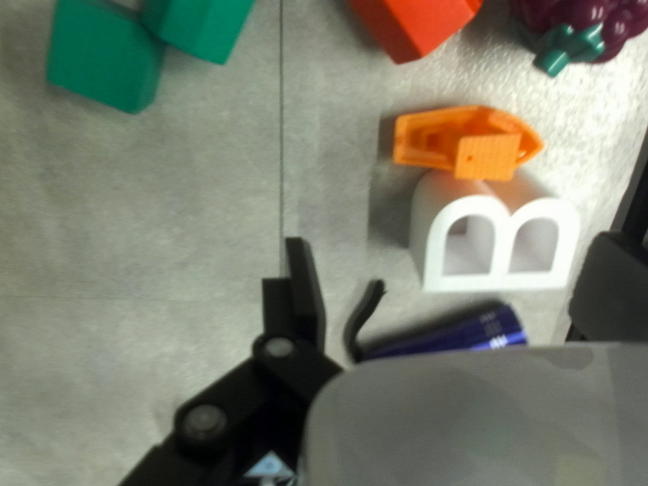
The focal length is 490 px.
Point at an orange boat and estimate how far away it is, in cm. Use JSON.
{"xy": [486, 155], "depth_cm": 20.5}
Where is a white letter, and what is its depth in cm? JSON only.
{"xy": [502, 282], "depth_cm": 23.0}
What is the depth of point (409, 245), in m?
0.26
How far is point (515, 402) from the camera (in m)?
0.07
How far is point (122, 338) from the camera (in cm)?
31.3
